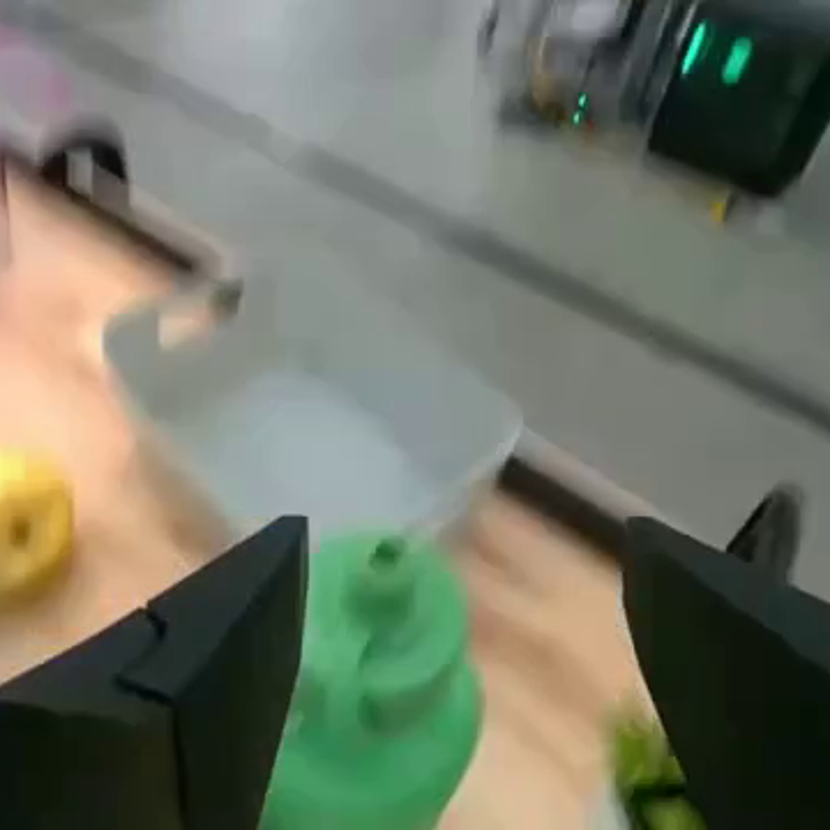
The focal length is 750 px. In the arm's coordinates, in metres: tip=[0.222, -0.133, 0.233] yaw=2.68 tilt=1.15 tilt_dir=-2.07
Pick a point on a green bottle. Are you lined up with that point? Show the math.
Green bottle: at (376, 672)
Spot straight below the gripper: (400, 775)
Gap right in the picture ≈ -0.008 m
Gap up in the picture ≈ 0.016 m
Picture right, in the arm's axes = (cos(yaw), sin(yaw)) = (cos(2.68), sin(2.68)) = (-0.895, 0.445)
Picture up, in the arm's axes = (-sin(yaw), cos(yaw)) = (-0.445, -0.895)
Move = gap right × picture right + gap up × picture up = -0.008 × (-0.895, 0.445) + 0.016 × (-0.445, -0.895) = (0.000, -0.018) m
Goal = tip + move = (0.222, -0.133) + (0.000, -0.018) = (0.222, -0.151) m
Distance to move = √(0.000² + (-0.018)²) = 0.018 m
Lined up (within 0.02 m)? 0.018 < 0.02, so yes
